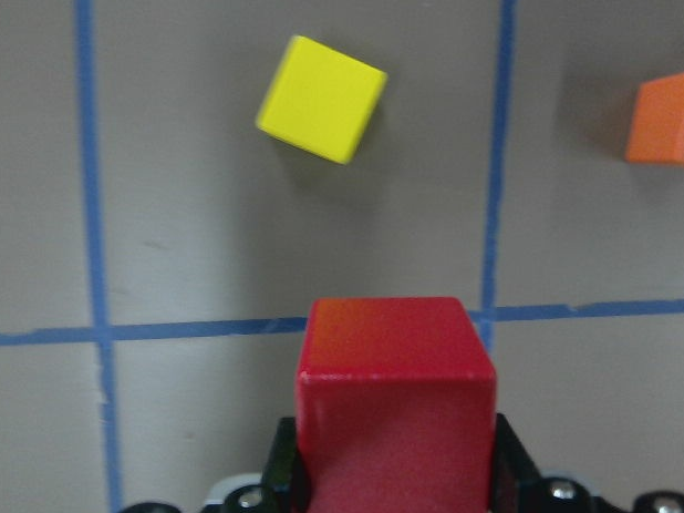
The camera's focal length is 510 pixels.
checking depth order, the spot at pixel (490,463) or the spot at pixel (570,418) nearer the camera?
A) the spot at pixel (570,418) B) the spot at pixel (490,463)
B)
Depth reading at the spot at pixel (389,318)?
A) 8 centimetres B) 15 centimetres C) 5 centimetres D) 2 centimetres
B)
Which one is more in the foreground, the spot at pixel (294,222) or the spot at pixel (249,495)?
A) the spot at pixel (249,495) B) the spot at pixel (294,222)
A)
